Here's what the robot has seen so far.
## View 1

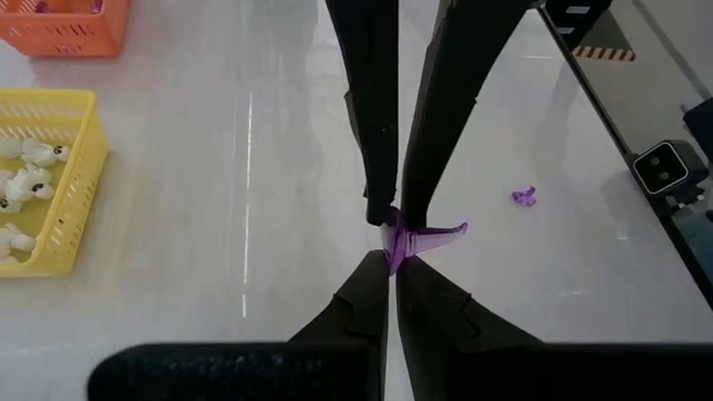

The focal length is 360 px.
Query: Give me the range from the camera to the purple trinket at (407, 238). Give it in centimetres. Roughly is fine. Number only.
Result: 10
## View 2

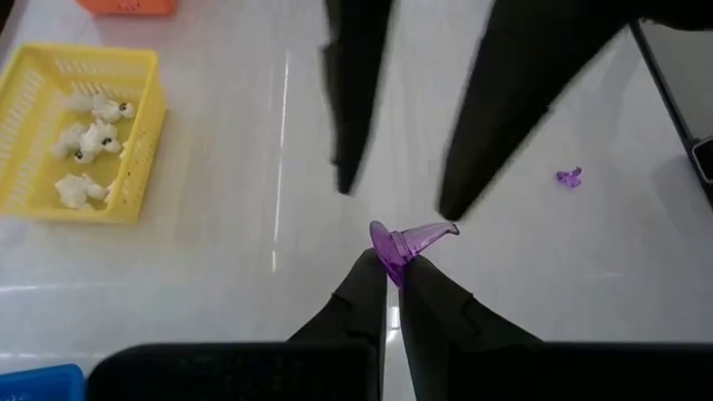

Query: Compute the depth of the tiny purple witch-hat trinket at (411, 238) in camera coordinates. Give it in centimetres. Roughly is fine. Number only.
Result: 10
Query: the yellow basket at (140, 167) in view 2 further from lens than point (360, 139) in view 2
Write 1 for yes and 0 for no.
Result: 1
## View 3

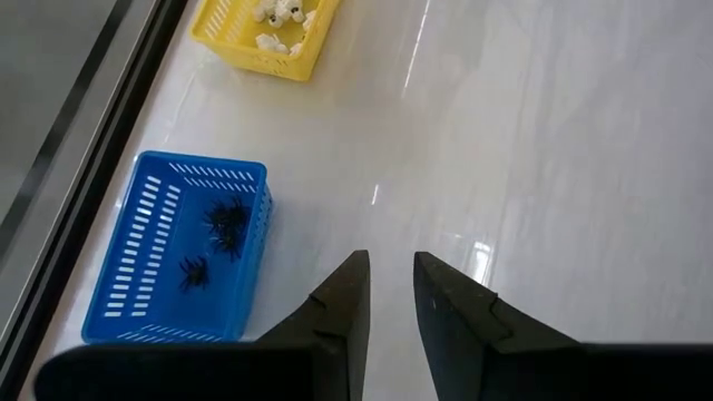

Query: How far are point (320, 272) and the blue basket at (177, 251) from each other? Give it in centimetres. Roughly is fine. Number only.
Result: 13
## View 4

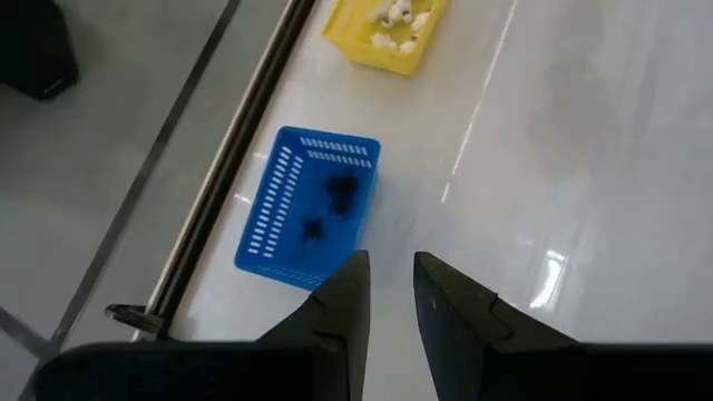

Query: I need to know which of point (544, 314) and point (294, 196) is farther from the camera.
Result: point (294, 196)
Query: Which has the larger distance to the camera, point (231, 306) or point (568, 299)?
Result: point (231, 306)
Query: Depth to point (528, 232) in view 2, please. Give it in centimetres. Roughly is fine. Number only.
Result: 33
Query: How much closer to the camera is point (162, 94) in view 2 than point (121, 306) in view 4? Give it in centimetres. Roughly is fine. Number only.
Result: 8
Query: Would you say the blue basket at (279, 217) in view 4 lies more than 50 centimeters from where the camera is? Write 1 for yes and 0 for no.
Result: 0
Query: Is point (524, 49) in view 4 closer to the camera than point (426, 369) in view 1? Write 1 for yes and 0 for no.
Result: 0
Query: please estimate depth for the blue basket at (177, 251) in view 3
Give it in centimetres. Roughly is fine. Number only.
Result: 33
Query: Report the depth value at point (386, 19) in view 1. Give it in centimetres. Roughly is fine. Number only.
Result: 8
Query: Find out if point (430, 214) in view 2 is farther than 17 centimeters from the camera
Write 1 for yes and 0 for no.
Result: 1
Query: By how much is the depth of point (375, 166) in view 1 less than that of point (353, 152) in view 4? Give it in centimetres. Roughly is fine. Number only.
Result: 29
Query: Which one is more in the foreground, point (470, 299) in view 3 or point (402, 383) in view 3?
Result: point (470, 299) in view 3
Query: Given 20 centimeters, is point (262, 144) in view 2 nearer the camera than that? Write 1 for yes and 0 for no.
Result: 0
